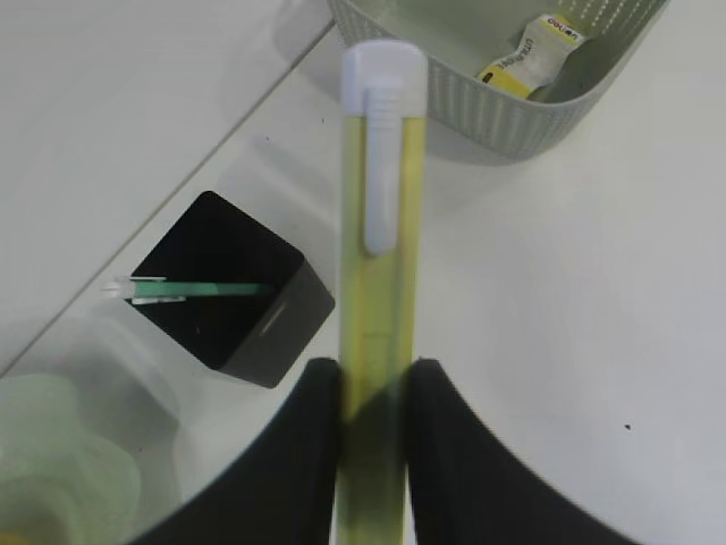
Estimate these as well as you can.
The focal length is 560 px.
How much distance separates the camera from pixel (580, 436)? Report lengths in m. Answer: Around 0.35 m.
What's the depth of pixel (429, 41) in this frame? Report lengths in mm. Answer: Around 448 mm.
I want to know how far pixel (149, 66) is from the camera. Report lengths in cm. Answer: Around 47 cm.
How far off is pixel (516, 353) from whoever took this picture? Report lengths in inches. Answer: Around 14 in.
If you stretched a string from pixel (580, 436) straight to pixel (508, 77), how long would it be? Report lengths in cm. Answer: Around 25 cm.
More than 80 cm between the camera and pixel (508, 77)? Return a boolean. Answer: False
